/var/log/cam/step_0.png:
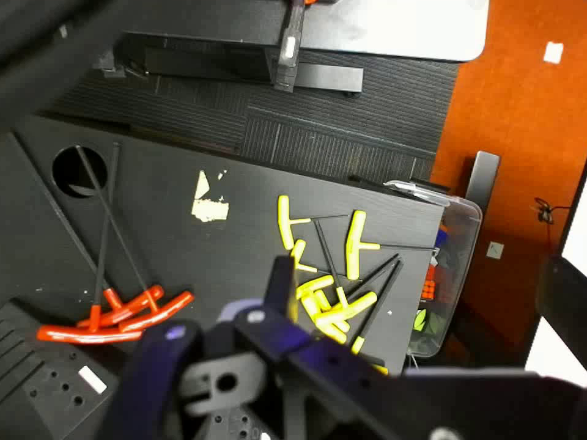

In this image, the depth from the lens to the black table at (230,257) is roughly 0.68 m.
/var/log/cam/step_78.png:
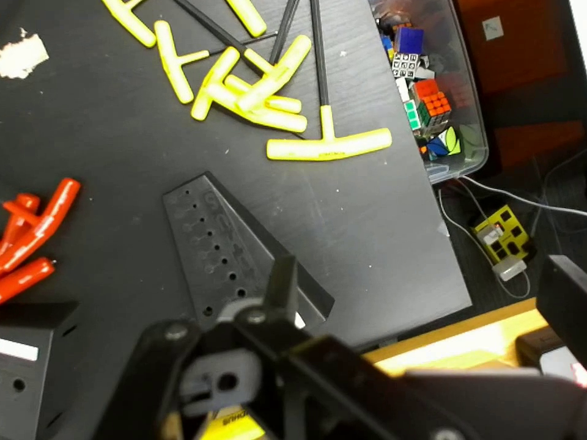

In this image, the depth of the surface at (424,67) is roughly 1.13 m.
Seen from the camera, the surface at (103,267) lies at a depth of 0.50 m.
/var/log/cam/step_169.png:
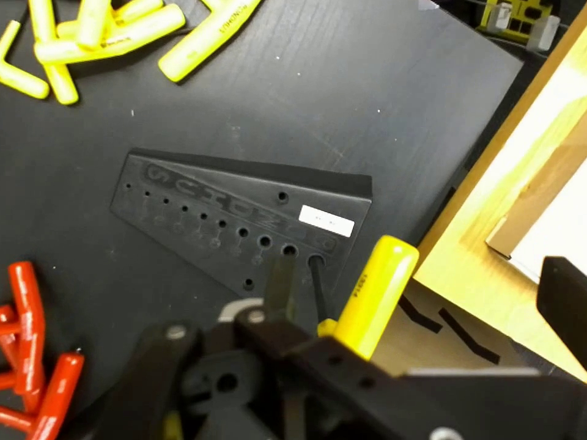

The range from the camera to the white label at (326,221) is 0.35 m.
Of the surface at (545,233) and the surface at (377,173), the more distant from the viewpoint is the surface at (377,173).
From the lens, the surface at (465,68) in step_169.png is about 0.38 m away.
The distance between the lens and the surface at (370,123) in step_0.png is 1.43 m.
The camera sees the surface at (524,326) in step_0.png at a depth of 1.56 m.
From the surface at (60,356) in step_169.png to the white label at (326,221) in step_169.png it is 0.26 m.
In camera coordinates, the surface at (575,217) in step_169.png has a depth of 0.33 m.
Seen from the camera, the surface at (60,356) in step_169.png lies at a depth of 0.40 m.
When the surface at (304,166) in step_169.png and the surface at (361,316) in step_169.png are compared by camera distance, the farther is the surface at (304,166) in step_169.png.
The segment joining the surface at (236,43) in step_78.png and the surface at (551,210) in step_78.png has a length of 1.23 m.
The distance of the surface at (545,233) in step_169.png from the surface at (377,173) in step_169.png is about 0.14 m.
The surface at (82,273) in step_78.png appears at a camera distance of 0.50 m.
